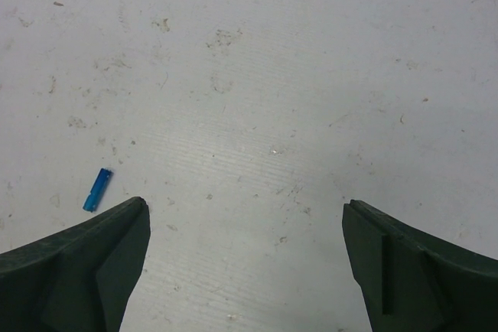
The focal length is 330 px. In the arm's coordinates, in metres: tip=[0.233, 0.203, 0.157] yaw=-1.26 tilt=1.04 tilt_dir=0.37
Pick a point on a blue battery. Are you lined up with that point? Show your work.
Blue battery: at (105, 174)
Going straight down, the gripper lands at: (266, 211)
Error right in the picture: about -0.153 m
Error up in the picture: about 0.034 m
Picture right, in the arm's axes = (cos(yaw), sin(yaw)) = (cos(-1.26), sin(-1.26)) = (0.306, -0.952)
Picture up, in the arm's axes = (-sin(yaw), cos(yaw)) = (0.952, 0.306)
Move = error right * picture right + error up * picture up = -0.153 * (0.306, -0.952) + 0.034 * (0.952, 0.306) = (-0.014, 0.156) m
Goal = tip + move = (0.233, 0.203) + (-0.014, 0.156) = (0.219, 0.359) m
Length of the move = sqrt((-0.014)^2 + 0.156^2) = 0.157 m
Lined up (within 0.02 m)? 0.157 >= 0.02, so no
